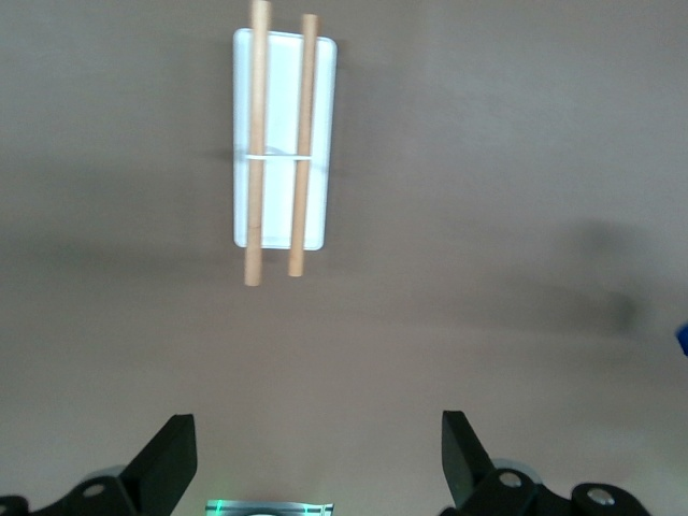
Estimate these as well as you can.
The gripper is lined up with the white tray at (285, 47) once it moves 5.7 centimeters left and 26.9 centimeters up.
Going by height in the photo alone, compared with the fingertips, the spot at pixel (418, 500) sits lower.
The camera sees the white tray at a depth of 44.9 centimeters.
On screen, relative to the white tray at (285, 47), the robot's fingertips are lower.
